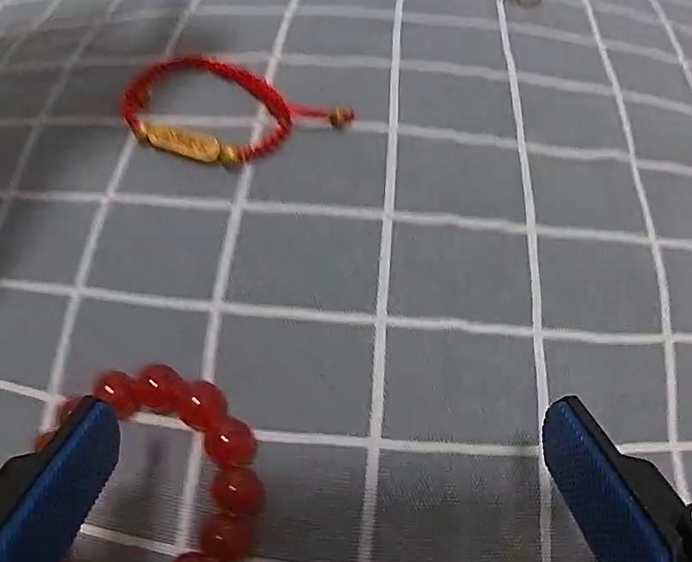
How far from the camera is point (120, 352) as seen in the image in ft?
0.491

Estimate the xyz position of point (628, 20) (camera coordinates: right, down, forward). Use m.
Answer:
(0.152, -0.136, 0.227)

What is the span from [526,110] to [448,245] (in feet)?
0.237

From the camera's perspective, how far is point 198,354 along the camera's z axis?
15.0 centimetres

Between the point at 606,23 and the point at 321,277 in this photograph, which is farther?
the point at 606,23

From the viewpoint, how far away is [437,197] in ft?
0.572

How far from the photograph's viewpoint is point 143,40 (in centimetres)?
21.4

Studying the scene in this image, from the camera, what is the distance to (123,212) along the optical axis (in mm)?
172

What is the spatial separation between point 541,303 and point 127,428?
0.429 feet

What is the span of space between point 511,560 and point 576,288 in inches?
3.44

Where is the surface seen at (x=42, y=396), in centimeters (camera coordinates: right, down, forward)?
(-9.4, 3.7, 14.3)

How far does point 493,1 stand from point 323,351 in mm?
194

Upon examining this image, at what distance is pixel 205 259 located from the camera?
0.164 metres

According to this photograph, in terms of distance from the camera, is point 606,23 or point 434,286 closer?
point 434,286

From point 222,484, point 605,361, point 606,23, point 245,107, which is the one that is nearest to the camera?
point 222,484

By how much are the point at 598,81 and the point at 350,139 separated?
4.63 inches

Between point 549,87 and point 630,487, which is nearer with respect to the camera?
point 630,487

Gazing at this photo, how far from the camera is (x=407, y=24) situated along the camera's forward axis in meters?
0.217

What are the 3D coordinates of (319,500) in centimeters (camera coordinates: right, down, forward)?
(-0.7, 5.8, 13.1)

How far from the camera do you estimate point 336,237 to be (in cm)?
16.8

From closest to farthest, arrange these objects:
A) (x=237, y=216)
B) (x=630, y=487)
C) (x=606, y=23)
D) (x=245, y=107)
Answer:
(x=630, y=487) → (x=237, y=216) → (x=245, y=107) → (x=606, y=23)

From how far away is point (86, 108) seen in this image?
195 millimetres

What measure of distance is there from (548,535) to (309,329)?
3.59 inches
